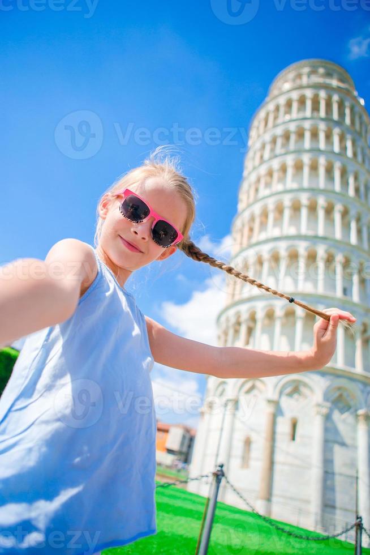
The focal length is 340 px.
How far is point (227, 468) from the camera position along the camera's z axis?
16953mm

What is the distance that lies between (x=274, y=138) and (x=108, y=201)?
27792 mm

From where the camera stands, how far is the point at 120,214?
1226 millimetres

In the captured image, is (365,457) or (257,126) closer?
(365,457)

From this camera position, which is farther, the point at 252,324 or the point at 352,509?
the point at 252,324

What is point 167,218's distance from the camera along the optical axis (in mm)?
1293

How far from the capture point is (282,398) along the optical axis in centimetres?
1709

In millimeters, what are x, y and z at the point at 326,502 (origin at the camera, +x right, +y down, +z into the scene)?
(6207, 9849, 15086)

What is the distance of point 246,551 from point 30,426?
21.1 feet

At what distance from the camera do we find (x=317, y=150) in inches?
923

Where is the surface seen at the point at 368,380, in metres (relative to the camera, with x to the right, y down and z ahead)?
(9.22, 5.17, 17.36)

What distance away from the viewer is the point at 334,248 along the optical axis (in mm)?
20469

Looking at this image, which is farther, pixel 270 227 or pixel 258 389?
pixel 270 227

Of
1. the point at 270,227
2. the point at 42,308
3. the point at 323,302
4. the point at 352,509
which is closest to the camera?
the point at 42,308

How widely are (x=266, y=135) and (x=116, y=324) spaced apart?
28.8 m

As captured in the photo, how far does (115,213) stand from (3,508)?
0.90 m

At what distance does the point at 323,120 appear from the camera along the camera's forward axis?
24828 millimetres

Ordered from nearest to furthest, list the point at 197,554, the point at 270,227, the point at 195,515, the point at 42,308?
the point at 42,308 → the point at 197,554 → the point at 195,515 → the point at 270,227

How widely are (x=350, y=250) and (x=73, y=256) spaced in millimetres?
22475

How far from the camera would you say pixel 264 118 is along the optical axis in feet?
93.6

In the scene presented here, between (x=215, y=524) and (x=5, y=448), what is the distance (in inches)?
355

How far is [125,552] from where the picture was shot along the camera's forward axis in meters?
4.13

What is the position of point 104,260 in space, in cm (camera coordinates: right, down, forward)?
(-29, -6, 124)
